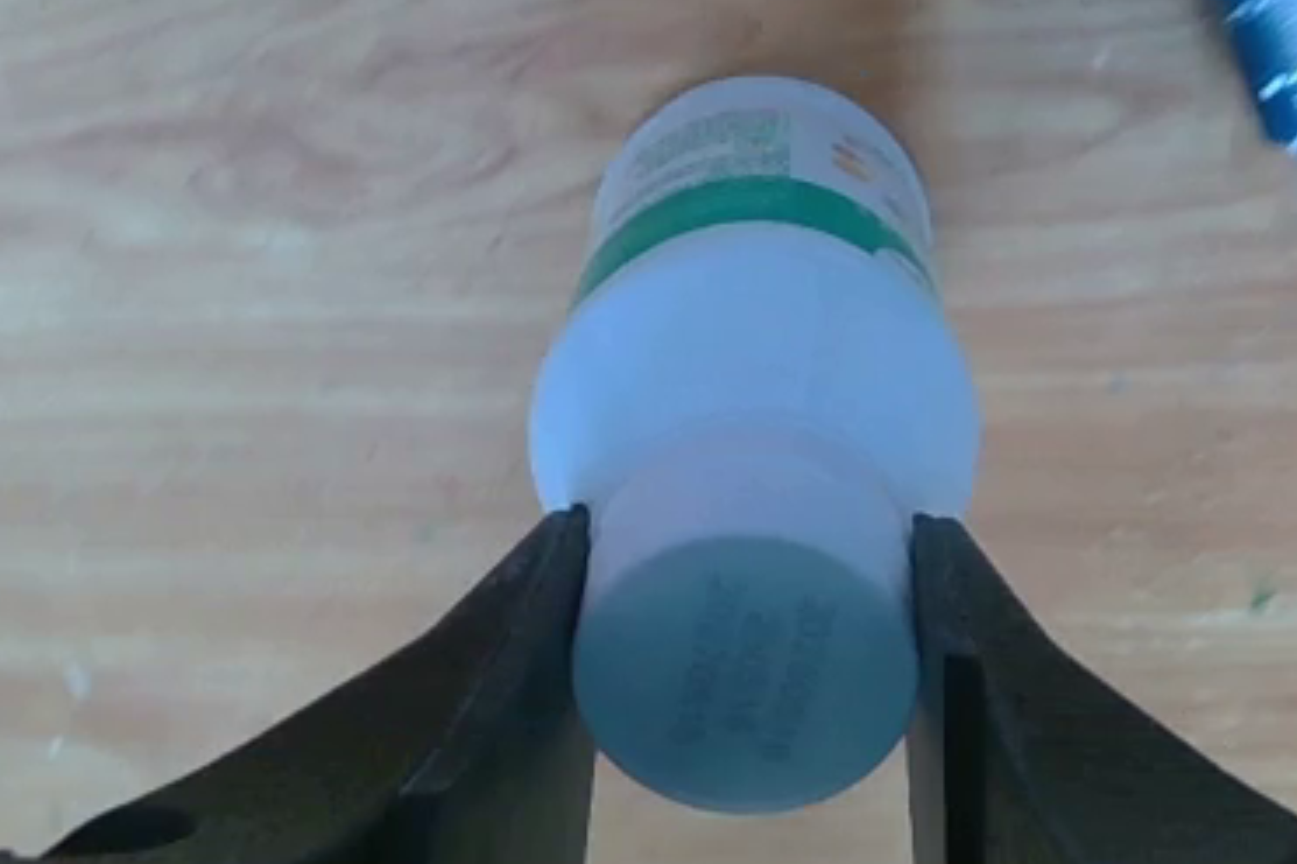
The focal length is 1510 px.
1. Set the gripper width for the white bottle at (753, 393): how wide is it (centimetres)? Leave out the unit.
4.4
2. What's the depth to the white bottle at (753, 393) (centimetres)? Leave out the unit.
13.7
